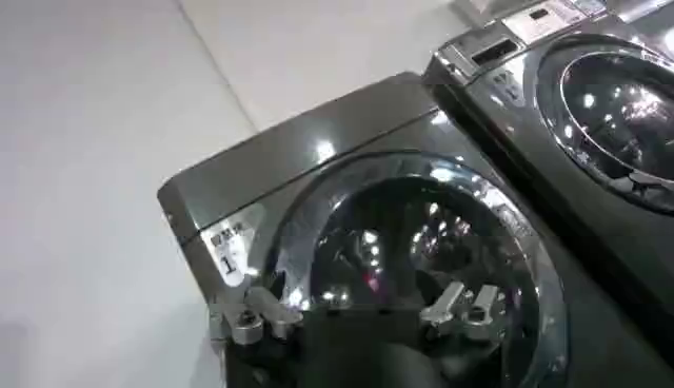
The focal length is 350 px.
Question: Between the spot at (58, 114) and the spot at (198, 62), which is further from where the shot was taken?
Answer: The spot at (198, 62).

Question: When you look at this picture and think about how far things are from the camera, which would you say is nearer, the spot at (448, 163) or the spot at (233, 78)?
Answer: The spot at (448, 163).

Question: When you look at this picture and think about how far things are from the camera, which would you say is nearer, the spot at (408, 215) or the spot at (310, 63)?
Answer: The spot at (408, 215).

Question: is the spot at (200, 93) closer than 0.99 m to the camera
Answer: No.

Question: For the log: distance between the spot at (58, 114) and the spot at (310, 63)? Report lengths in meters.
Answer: 1.25 m.

